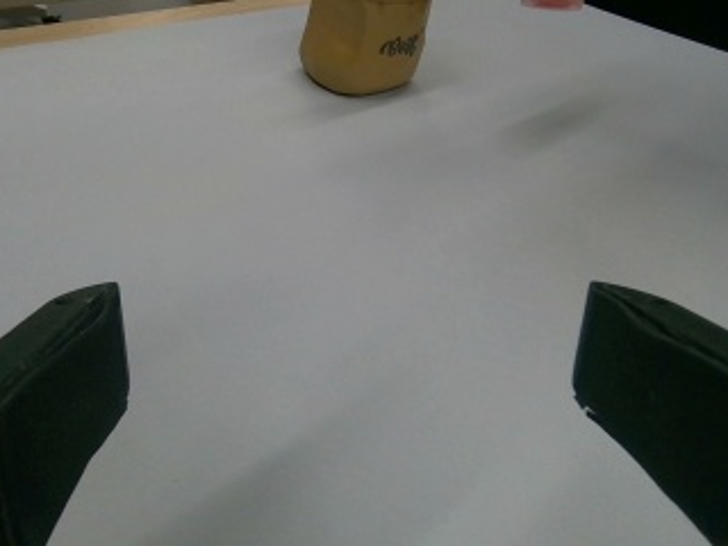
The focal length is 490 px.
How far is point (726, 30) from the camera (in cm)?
54.8
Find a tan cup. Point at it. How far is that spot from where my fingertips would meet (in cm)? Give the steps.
Where the fingertips would meet: pixel (340, 301), depth ≈ 11.2 cm
Tan cup: pixel (365, 37), depth ≈ 30.2 cm
Forward = object depth - fingertip depth = 30.2 - 11.2 = 19.0 cm
Right of the fingertips ≈ 3.3 cm
Down from the fingertips ≈ -15.1 cm
Straight-line distance = √(forward² + right² + down²) = √(19.0² + 3.3² + (-15.1)²) = 24.5 cm
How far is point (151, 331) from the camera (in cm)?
17.6
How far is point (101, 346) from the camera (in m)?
0.08
